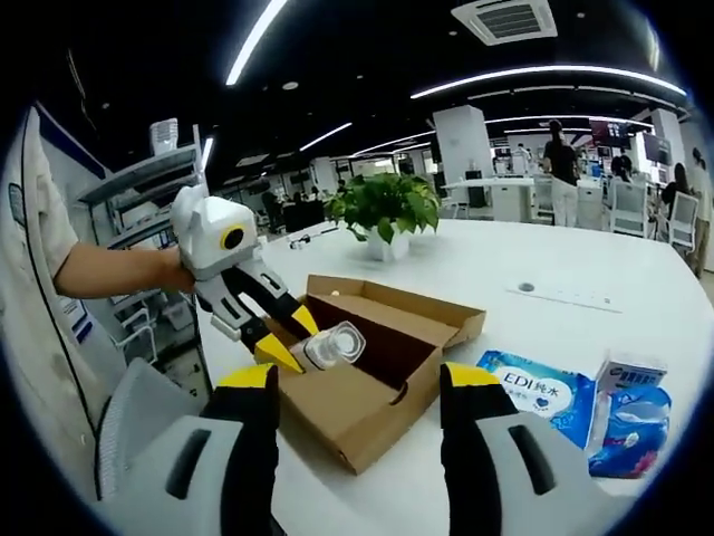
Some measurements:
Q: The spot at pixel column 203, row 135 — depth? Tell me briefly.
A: The spot at pixel column 203, row 135 is at a depth of 3073 millimetres.
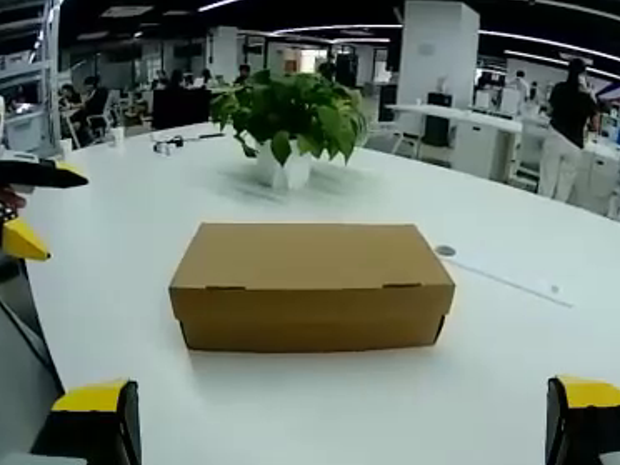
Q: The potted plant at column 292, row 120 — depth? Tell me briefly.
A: The potted plant at column 292, row 120 is at a depth of 765 millimetres.
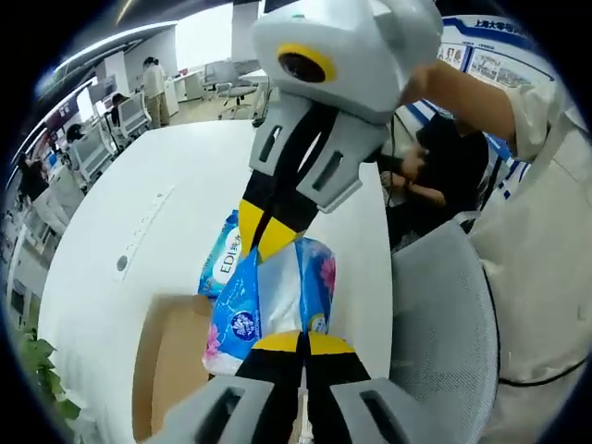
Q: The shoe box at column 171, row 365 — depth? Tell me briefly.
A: The shoe box at column 171, row 365 is at a depth of 195 millimetres.
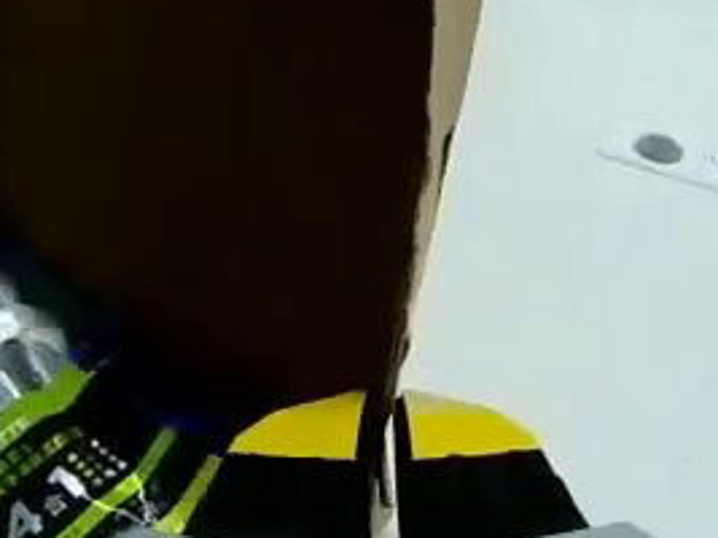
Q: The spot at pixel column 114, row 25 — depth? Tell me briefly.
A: The spot at pixel column 114, row 25 is at a depth of 178 millimetres.
